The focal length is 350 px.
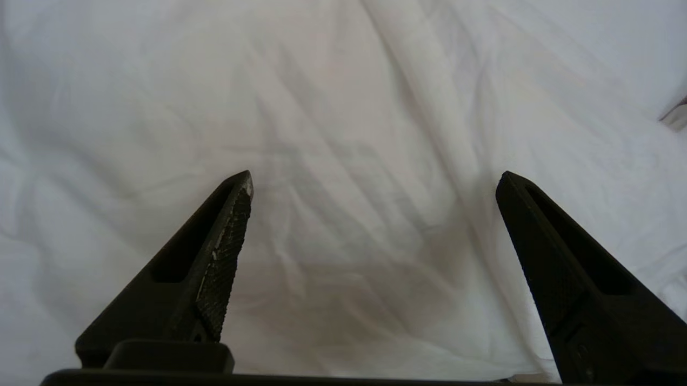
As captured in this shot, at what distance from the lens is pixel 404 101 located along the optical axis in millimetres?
145

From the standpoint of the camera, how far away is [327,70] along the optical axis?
0.452ft

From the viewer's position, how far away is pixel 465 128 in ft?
0.447

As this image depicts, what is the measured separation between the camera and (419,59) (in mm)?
143

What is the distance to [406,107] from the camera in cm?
14.5

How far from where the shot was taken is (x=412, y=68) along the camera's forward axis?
0.473 feet

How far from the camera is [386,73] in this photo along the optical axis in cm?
14.7

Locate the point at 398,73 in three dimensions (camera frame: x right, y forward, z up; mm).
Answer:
(23, 147, 50)

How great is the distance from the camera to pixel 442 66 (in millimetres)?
140

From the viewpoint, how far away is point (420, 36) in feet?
0.471
